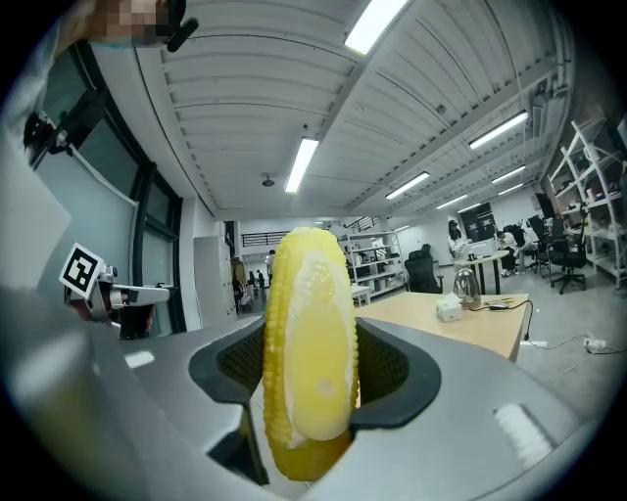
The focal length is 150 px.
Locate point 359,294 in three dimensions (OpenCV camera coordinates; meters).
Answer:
(0.549, 0.620, 1.773)

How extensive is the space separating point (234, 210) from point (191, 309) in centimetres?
245.8

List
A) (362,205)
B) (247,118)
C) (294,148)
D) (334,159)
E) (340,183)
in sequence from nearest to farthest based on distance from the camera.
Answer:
1. (247,118)
2. (294,148)
3. (334,159)
4. (340,183)
5. (362,205)

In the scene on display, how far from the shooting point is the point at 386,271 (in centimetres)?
422.2

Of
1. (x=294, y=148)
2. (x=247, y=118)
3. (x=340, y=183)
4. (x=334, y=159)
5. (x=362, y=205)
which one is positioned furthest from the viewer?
(x=362, y=205)

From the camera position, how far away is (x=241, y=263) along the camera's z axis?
12.101ft

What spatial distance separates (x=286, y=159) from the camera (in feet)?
7.01

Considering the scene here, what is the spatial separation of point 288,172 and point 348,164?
109.6 cm

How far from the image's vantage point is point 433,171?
2779mm

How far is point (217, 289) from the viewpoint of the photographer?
192.7cm

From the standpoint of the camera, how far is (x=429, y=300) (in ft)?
2.82

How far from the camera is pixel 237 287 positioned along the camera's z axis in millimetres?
3364

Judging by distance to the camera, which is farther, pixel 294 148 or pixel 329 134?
pixel 294 148

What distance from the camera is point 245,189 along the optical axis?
2.71 m

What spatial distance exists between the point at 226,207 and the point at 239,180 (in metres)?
1.22

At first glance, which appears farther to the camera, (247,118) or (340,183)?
(340,183)

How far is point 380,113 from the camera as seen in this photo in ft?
4.66

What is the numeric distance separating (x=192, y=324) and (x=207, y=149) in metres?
2.54

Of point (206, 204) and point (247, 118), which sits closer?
point (247, 118)

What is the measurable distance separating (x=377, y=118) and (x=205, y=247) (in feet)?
10.09

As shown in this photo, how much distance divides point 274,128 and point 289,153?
19.47 inches

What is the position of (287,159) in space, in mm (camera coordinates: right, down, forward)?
(-441, -1359, 2119)

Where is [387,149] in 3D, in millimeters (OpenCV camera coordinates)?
(1225, -1636, 2116)
